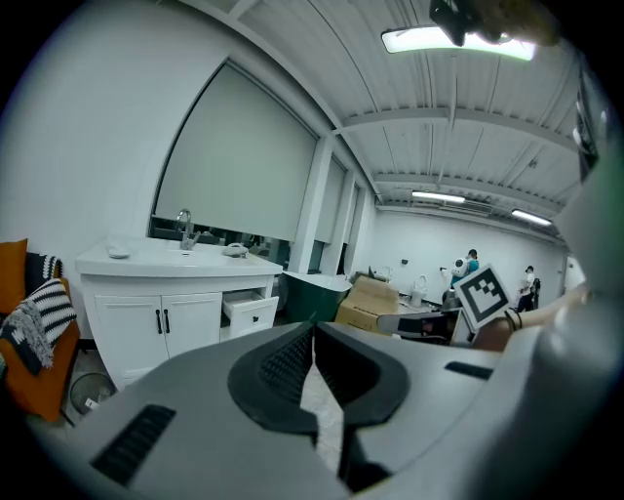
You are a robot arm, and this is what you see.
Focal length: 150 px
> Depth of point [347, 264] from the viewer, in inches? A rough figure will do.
Maybe 135 in.
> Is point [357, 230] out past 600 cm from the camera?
nope
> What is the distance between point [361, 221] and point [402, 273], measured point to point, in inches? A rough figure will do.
~82 in
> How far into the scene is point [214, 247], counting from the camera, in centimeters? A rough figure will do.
Point [214, 247] sits about 104 cm away.
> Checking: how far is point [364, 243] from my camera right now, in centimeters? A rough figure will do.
Approximately 383 cm.
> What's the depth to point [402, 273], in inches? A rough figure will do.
Looks like 154 in.
